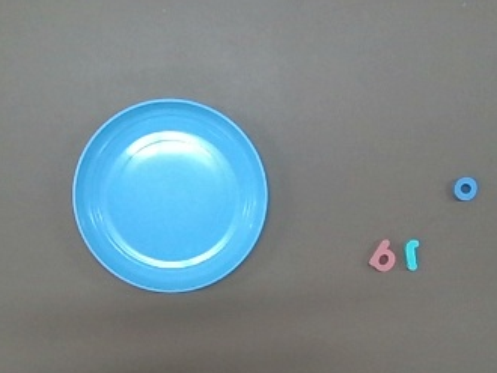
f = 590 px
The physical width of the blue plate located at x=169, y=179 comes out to 198 mm.
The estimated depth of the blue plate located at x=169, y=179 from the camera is 611 mm.
